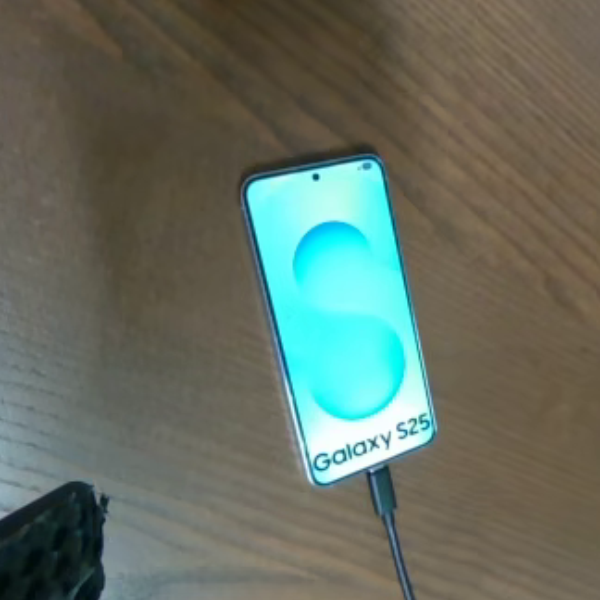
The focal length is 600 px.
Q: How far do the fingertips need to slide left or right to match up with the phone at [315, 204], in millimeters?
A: left by 21 millimeters
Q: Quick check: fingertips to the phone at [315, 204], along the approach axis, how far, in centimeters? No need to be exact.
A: around 19 centimeters
